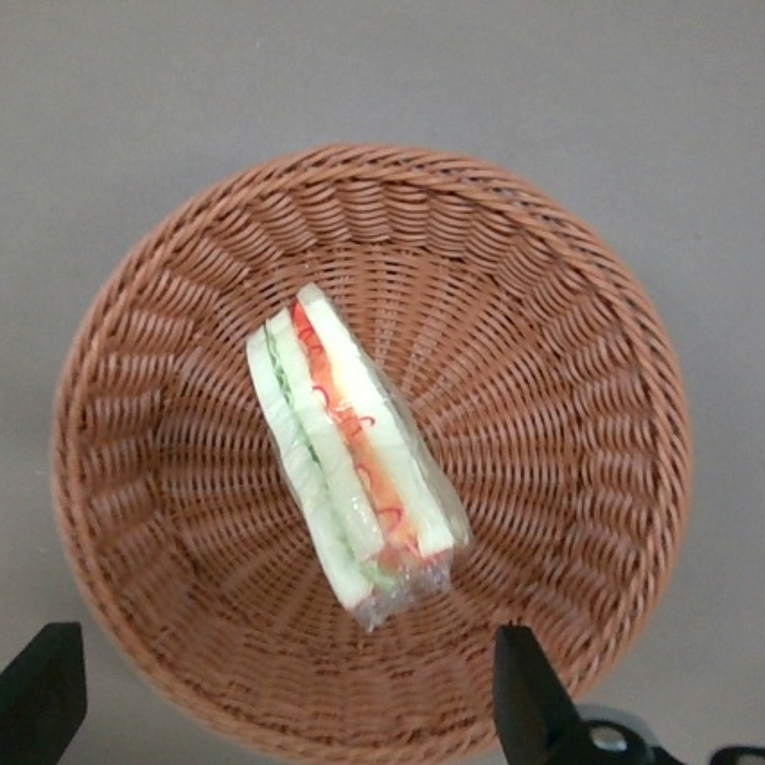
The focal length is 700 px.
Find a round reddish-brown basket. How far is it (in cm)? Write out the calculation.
Location: (523, 345)
Edges: (100, 617), (642, 291)
Apparent size = sqrt((642 - 100)**2 + (617 - 291)**2) = 632 px
Real size ~ 29.2 cm
Distance = focal length * real size / apparent size = 700 * 29.2 / 632 = 32.3 cm
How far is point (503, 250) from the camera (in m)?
0.328
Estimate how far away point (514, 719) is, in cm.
12.8
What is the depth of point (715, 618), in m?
0.380
